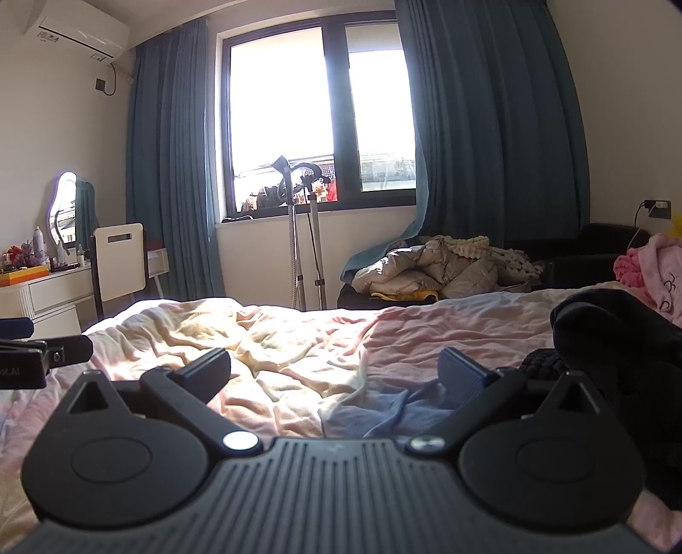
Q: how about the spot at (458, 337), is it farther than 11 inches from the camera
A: yes
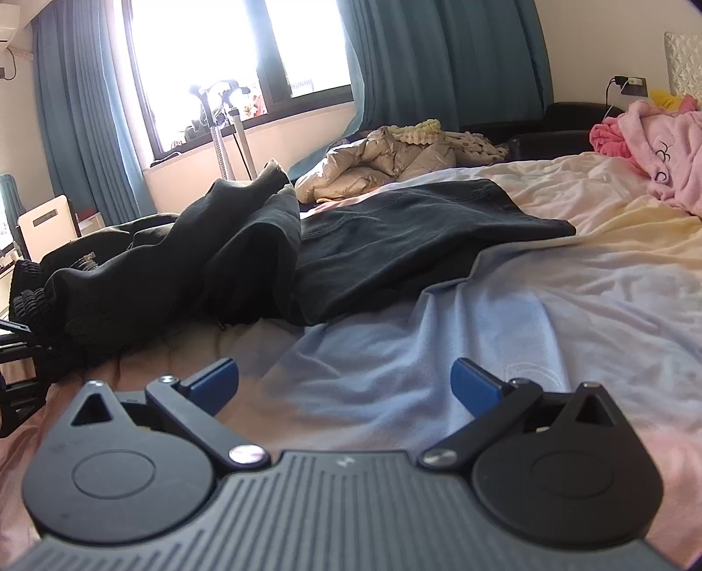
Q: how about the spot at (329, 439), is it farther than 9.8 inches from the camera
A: no
